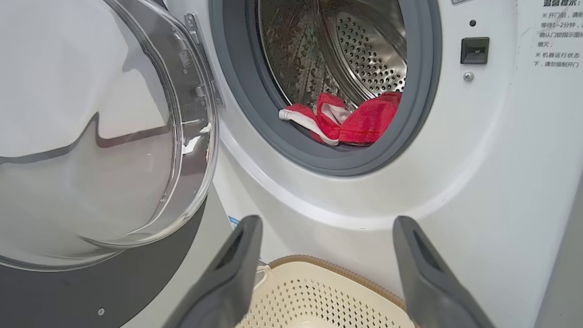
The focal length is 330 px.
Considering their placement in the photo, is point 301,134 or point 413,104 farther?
point 301,134

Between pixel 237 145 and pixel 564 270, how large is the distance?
62.8 centimetres

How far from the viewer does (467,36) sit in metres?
0.271

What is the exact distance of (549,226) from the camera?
27.8 centimetres

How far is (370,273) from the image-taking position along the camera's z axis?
496 mm

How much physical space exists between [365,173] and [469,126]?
0.506ft

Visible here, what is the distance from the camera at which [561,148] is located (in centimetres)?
24.4

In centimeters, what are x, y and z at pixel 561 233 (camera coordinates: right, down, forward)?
(23.9, 6.2, 27.2)

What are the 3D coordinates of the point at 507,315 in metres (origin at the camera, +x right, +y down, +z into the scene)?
(0.249, 0.176, 0.359)

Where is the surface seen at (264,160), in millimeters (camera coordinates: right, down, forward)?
(-45, -6, 564)

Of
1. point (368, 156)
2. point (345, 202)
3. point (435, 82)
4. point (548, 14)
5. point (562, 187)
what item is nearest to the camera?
point (548, 14)

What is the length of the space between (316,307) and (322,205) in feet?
0.689

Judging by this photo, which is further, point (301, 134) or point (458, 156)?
point (301, 134)

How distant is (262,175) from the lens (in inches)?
22.64

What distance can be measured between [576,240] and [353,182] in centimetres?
50.6

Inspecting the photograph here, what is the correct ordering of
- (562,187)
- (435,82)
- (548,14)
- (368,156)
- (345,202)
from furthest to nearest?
(345,202) > (368,156) > (435,82) > (562,187) > (548,14)

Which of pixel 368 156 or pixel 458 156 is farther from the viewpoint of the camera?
pixel 368 156

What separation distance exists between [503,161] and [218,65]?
406mm

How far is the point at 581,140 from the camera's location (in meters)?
0.232

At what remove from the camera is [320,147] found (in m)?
0.500

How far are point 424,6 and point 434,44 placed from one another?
0.113 feet

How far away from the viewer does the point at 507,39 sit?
0.249 metres

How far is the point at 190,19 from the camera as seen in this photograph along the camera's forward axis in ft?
1.630
